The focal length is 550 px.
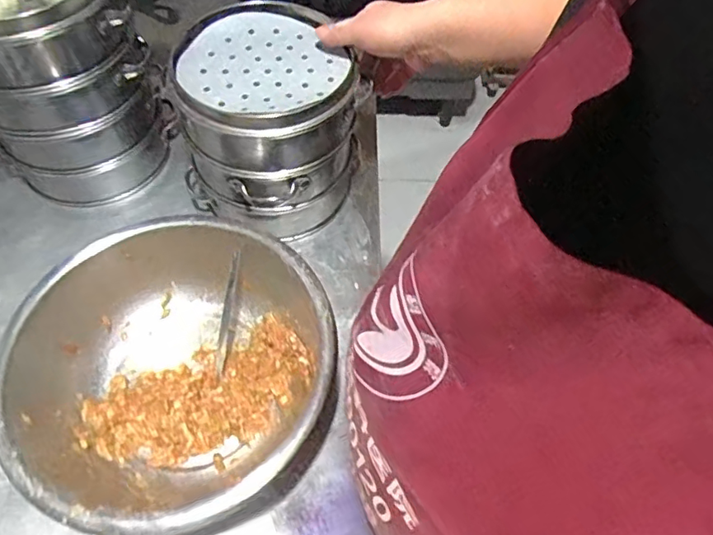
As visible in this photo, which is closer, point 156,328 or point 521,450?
point 521,450

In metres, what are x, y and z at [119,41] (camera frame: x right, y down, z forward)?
(-0.258, -0.247, 0.603)

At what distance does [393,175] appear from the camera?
6.143 feet

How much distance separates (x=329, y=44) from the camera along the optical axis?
1.916ft

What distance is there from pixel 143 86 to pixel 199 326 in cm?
29.4

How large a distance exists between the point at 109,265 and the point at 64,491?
0.708 ft

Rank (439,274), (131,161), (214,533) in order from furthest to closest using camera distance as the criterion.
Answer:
(131,161), (214,533), (439,274)

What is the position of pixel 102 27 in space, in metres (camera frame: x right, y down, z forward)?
(-0.263, -0.249, 0.572)

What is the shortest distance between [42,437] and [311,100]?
15.27 inches

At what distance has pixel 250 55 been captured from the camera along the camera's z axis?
0.592 meters

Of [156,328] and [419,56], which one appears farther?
[156,328]

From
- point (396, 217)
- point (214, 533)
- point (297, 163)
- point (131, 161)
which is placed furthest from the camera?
point (396, 217)

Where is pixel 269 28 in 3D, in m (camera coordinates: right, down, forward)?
(-0.097, -0.265, 0.609)

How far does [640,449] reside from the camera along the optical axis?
16.8 cm

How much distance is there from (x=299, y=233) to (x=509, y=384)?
1.640 feet

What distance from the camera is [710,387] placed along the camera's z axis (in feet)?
0.481

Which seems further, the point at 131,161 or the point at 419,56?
the point at 131,161

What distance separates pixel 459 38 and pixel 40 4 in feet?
1.339

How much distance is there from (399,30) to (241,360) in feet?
1.209

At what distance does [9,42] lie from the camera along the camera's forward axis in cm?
52.8

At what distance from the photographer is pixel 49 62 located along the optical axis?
24.04 inches

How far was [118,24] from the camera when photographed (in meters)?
0.585

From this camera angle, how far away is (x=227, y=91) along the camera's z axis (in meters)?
0.563
